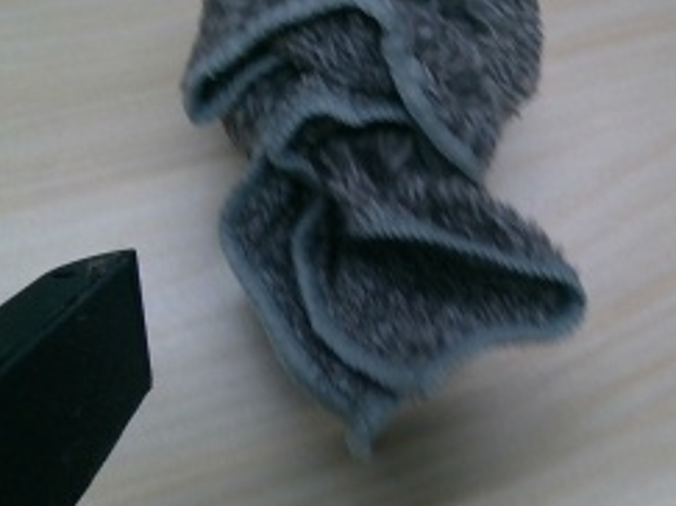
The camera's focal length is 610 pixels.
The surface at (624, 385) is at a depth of 16 centimetres.
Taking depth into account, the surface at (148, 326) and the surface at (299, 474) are 6 centimetres apart.
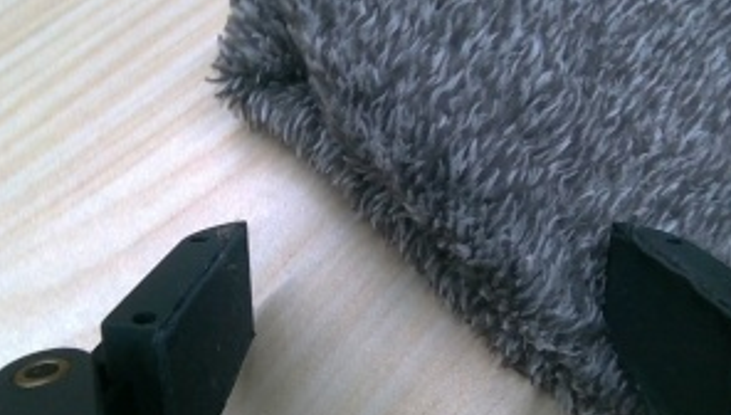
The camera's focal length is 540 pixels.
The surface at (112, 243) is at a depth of 12 centimetres.
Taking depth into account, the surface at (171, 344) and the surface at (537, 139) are 7 centimetres apart.
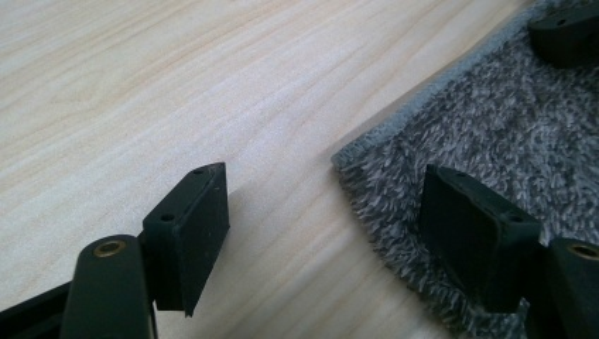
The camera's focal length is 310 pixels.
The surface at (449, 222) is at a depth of 8 centimetres.
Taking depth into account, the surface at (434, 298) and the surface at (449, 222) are 3 centimetres apart.
